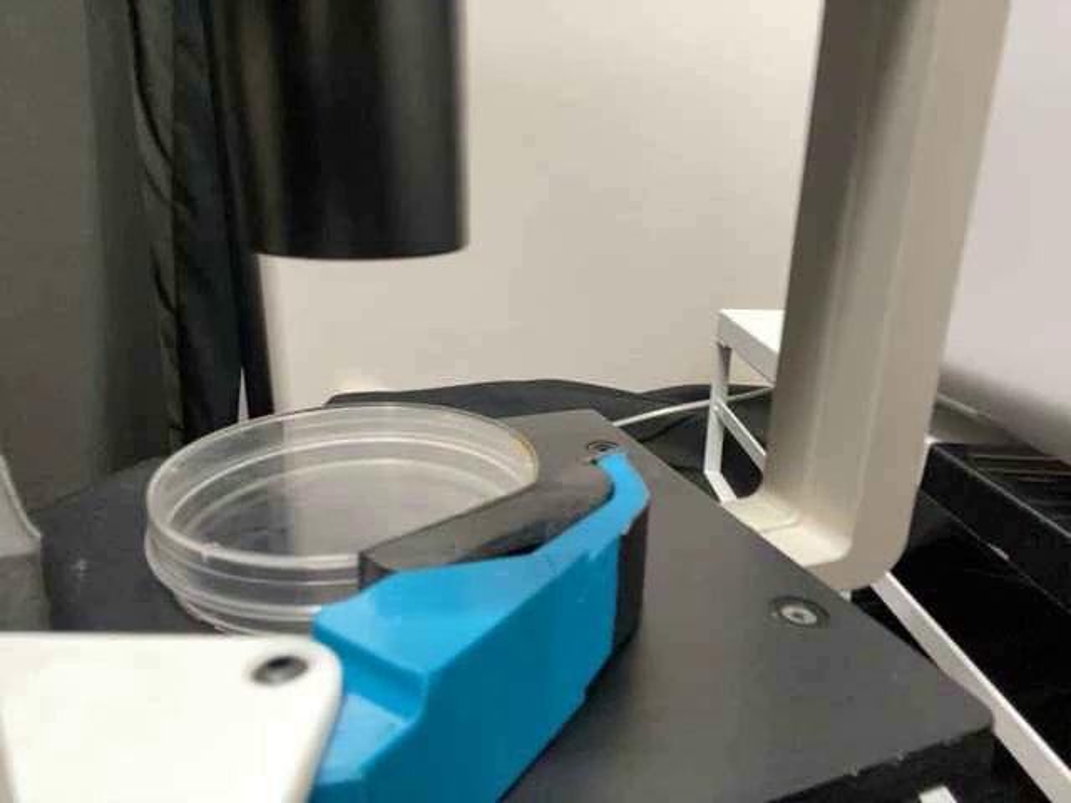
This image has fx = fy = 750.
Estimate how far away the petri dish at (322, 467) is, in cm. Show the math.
True size ≈ 8.9 cm
Opposite edges: (169, 589), (442, 408)
Apparent size = √((442 - 169)² + (589 - 408)²) = 328 px
Depth = focal length · true size / apparent size = 750 · 8.9 / 328 = 20.4 cm
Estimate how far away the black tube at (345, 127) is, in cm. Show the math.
True size ≈ 3.9 cm
Opposite edges: (234, 131), (459, 124)
Apparent size = √((459 - 234)² + (131 - 124)²) = 225 px
Depth = focal length · true size / apparent size = 750 · 3.9 / 225 = 13.0 cm
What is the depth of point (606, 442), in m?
0.263
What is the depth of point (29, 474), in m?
0.673
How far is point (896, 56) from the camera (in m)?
0.184
